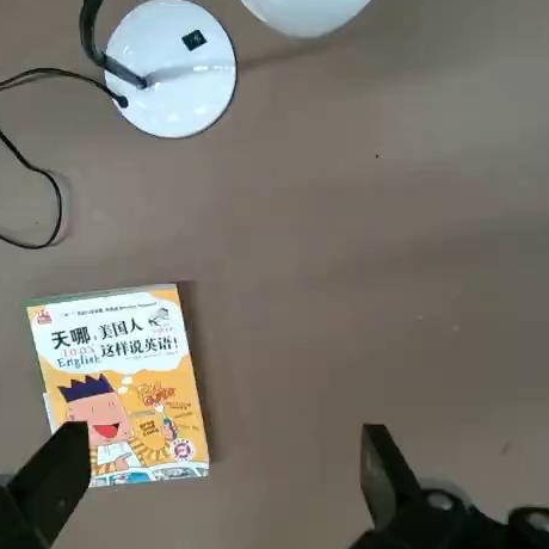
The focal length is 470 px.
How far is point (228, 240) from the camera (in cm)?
53.8
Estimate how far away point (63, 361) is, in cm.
53.6
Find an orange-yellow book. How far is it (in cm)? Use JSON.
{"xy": [119, 387], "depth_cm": 54.2}
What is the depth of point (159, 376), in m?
0.539
